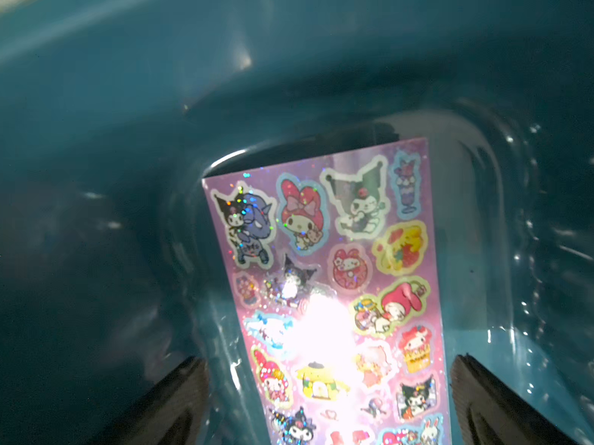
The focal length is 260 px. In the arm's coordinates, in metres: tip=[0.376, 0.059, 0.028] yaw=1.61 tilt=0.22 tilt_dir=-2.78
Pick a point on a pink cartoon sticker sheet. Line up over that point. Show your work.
Pink cartoon sticker sheet: at (325, 314)
Spot straight below the gripper: (328, 336)
Error right in the image ≈ -0.002 m
Error up in the image ≈ 0.010 m
Image right, in the arm's axes = (cos(yaw), sin(yaw)) = (cos(1.61), sin(1.61)) = (-0.039, 0.999)
Image up, in the arm's axes = (-sin(yaw), cos(yaw)) = (-0.999, -0.039)
Move = error right * image right + error up * image up = -0.002 * (-0.039, 0.999) + 0.010 * (-0.999, -0.039) = (-0.010, -0.002) m
Target = tip + move = (0.376, 0.059) + (-0.010, -0.002) = (0.366, 0.057) m
Distance to move = sqrt((-0.010)^2 + (-0.002)^2) = 0.010 m
Lined up before the move (within 0.02 m)? 0.010 < 0.02, so yes
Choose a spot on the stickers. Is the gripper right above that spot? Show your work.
Stickers: at (320, 243)
Spot straight below the gripper: (328, 336)
Error right in the image ≈ -0.003 m
Error up in the image ≈ 0.040 m
Image right, in the arm's axes = (cos(yaw), sin(yaw)) = (cos(1.61), sin(1.61)) = (-0.039, 0.999)
Image up, in the arm's axes = (-sin(yaw), cos(yaw)) = (-0.999, -0.039)
Move = error right * image right + error up * image up = -0.003 * (-0.039, 0.999) + 0.040 * (-0.999, -0.039) = (-0.040, -0.005) m
Target = tip + move = (0.376, 0.059) + (-0.040, -0.005) = (0.336, 0.054) m
Distance to move = sqrt((-0.040)^2 + (-0.005)^2) = 0.040 m
Lined up (within 0.02 m)? 0.040 >= 0.02, so no
